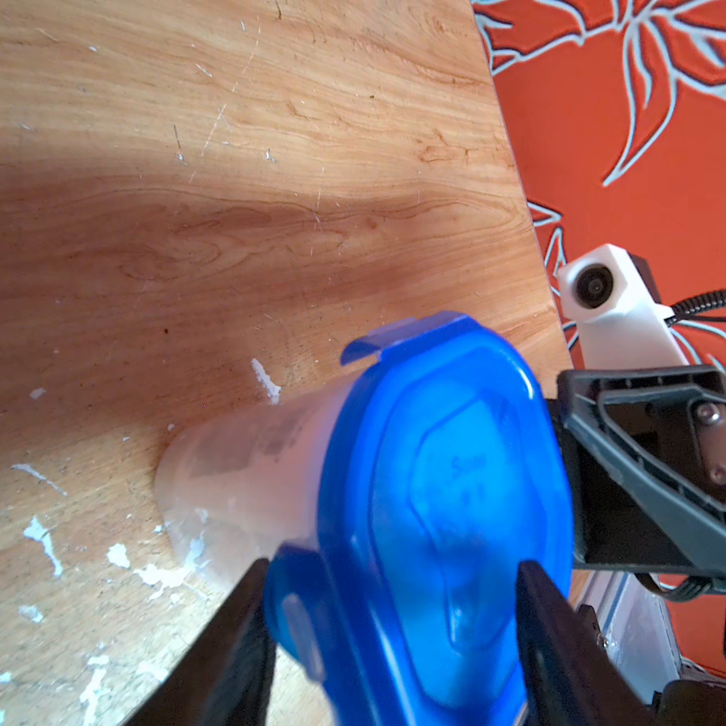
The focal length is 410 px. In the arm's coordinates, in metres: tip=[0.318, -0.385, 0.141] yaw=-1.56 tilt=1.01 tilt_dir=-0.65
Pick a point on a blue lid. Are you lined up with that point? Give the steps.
Blue lid: pixel (443, 482)
Spot straight below the gripper: (403, 581)
Error right in the image: about -0.002 m
Error up in the image: about 0.022 m
Image right, in the arm's axes = (cos(yaw), sin(yaw)) = (cos(-1.56), sin(-1.56)) = (0.011, -1.000)
Image up, in the arm's axes = (-sin(yaw), cos(yaw)) = (1.000, 0.011)
Move = error right * image right + error up * image up = -0.002 * (0.011, -1.000) + 0.022 * (1.000, 0.011) = (0.022, 0.002) m
Goal = tip + move = (0.318, -0.385) + (0.022, 0.002) = (0.340, -0.383) m
Length of the move = sqrt(0.022^2 + 0.002^2) = 0.022 m
Lined up (within 0.02 m)? 0.022 >= 0.02, so no
